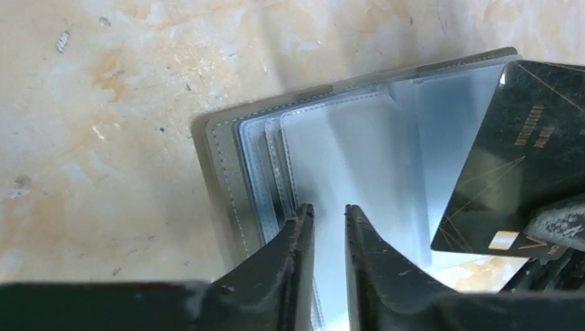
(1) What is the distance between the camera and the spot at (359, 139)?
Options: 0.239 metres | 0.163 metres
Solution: 0.163 metres
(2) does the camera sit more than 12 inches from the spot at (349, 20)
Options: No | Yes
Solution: No
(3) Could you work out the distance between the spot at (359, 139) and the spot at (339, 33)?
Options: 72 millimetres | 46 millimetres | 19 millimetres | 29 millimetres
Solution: 46 millimetres
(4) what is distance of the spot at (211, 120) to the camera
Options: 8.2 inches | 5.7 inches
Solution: 5.7 inches
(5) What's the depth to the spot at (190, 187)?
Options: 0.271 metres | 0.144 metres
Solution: 0.144 metres
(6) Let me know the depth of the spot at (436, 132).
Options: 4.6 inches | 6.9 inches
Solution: 6.9 inches
